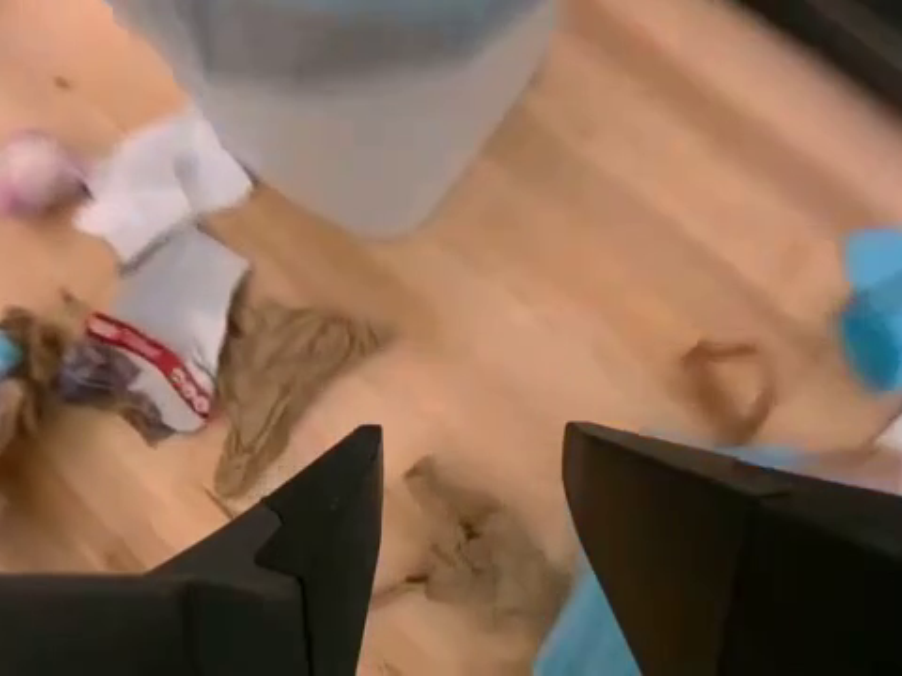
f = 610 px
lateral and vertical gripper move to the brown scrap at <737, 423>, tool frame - 6.4 in to the right, 4.0 in down
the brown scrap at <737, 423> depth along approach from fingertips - 7.7 in
